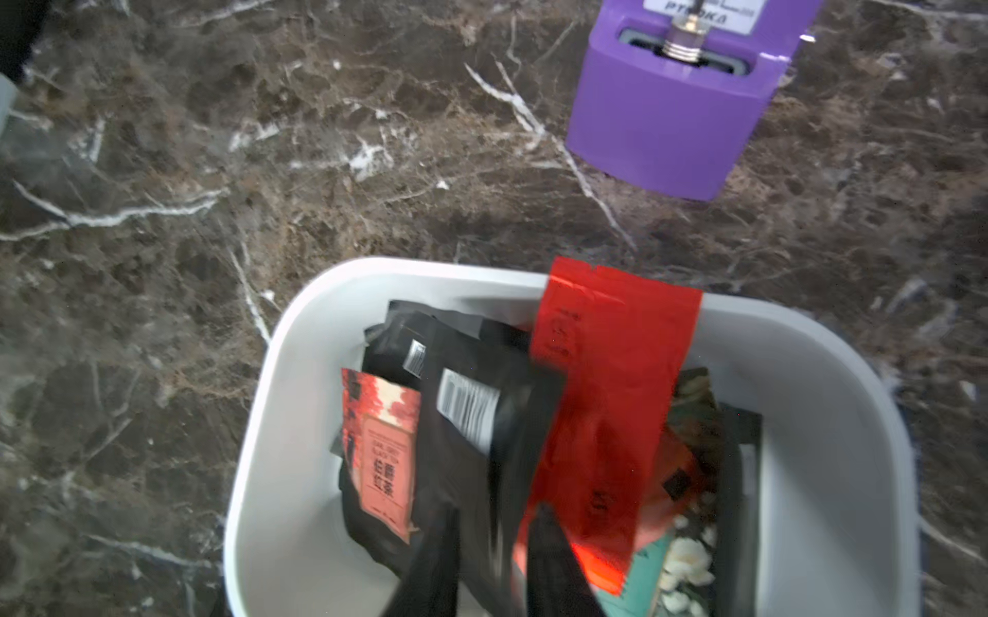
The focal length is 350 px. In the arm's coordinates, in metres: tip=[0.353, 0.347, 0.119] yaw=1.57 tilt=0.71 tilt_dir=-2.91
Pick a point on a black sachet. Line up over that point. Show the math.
Black sachet: pixel (481, 428)
Going straight down, the gripper lands at: (503, 492)
Offset right in the picture ≈ -0.008 m
Offset up in the picture ≈ 0.019 m
Picture right, in the arm's axes = (cos(yaw), sin(yaw)) = (cos(1.57), sin(1.57)) = (0.001, 1.000)
Picture up, in the arm's axes = (-sin(yaw), cos(yaw)) = (-1.000, 0.001)
Move = offset right * picture right + offset up * picture up = -0.008 * (0.001, 1.000) + 0.019 * (-1.000, 0.001) = (-0.019, -0.008) m
New position = tip + move = (0.353, 0.347) + (-0.019, -0.008) = (0.334, 0.339) m
Length of the move = sqrt((-0.019)^2 + (-0.008)^2) = 0.021 m
Already lined up (within 0.02 m)? 0.021 >= 0.02, so no
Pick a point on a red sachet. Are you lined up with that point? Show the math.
Red sachet: pixel (614, 373)
Going straight down, the gripper lands at: (503, 492)
Offset right in the picture ≈ 0.040 m
Offset up in the picture ≈ 0.038 m
Picture right, in the arm's axes = (cos(yaw), sin(yaw)) = (cos(1.57), sin(1.57)) = (0.001, 1.000)
Picture up, in the arm's axes = (-sin(yaw), cos(yaw)) = (-1.000, 0.001)
Move = offset right * picture right + offset up * picture up = 0.040 * (0.001, 1.000) + 0.038 * (-1.000, 0.001) = (-0.038, 0.040) m
New position = tip + move = (0.353, 0.347) + (-0.038, 0.040) = (0.315, 0.387) m
Length of the move = sqrt((-0.038)^2 + 0.040^2) = 0.055 m
Lined up (within 0.02 m)? 0.055 >= 0.02, so no
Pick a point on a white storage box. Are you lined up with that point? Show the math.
White storage box: pixel (300, 341)
Going straight down, the gripper lands at: (503, 492)
Offset right in the picture ≈ -0.100 m
Offset up in the picture ≈ 0.053 m
Picture right, in the arm's axes = (cos(yaw), sin(yaw)) = (cos(1.57), sin(1.57)) = (0.001, 1.000)
Picture up, in the arm's axes = (-sin(yaw), cos(yaw)) = (-1.000, 0.001)
Move = offset right * picture right + offset up * picture up = -0.100 * (0.001, 1.000) + 0.053 * (-1.000, 0.001) = (-0.053, -0.100) m
New position = tip + move = (0.353, 0.347) + (-0.053, -0.100) = (0.300, 0.247) m
Length of the move = sqrt((-0.053)^2 + (-0.100)^2) = 0.113 m
Lined up (within 0.02 m)? 0.113 >= 0.02, so no
